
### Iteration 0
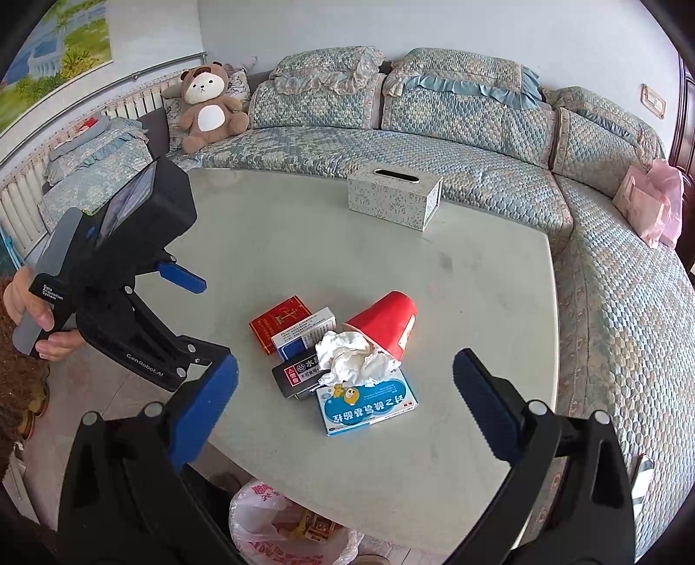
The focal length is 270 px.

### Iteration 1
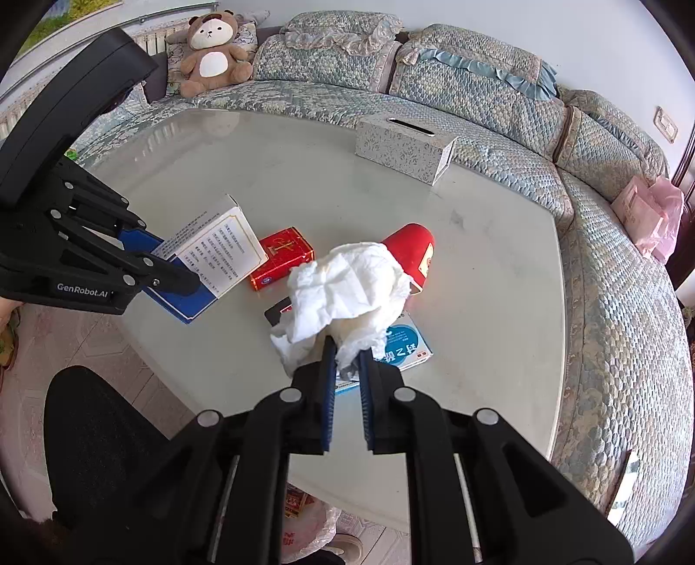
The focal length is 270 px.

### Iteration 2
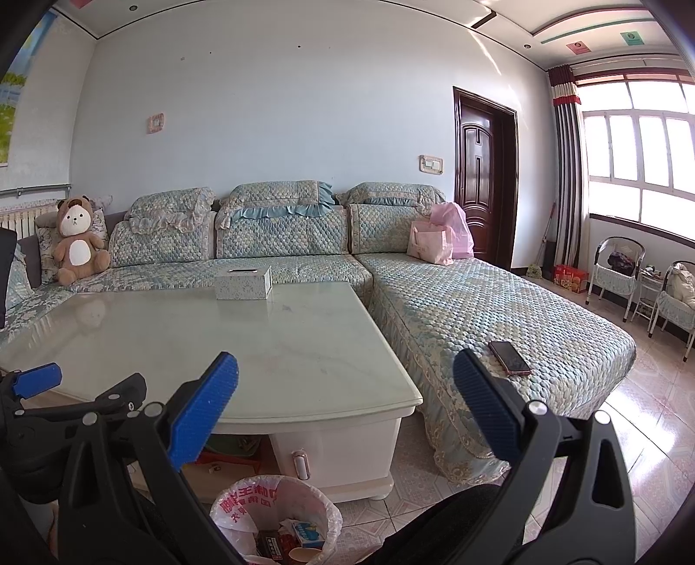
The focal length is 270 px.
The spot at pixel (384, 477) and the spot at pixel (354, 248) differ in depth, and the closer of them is the spot at pixel (384, 477).
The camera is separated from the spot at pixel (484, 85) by 2.098 metres.
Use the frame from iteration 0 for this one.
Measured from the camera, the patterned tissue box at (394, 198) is 0.529 metres away.
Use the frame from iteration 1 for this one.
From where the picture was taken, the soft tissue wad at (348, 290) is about 0.106 metres away.
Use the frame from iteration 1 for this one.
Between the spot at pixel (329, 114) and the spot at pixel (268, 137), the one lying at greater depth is the spot at pixel (329, 114).
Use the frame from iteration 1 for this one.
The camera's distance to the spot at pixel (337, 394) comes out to 0.247 metres.
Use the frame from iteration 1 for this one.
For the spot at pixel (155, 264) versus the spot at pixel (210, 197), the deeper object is the spot at pixel (210, 197).
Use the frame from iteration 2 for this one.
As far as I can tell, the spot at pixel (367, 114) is 2.001 metres from the camera.
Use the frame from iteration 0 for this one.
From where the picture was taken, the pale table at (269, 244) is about 0.549 metres away.
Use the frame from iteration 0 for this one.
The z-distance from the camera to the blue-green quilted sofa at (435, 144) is 1.110 metres.
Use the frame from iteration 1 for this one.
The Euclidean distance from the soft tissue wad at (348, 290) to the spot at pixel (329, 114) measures 0.992 metres.
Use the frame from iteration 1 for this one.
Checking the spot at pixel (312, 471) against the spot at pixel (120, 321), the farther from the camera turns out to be the spot at pixel (120, 321).
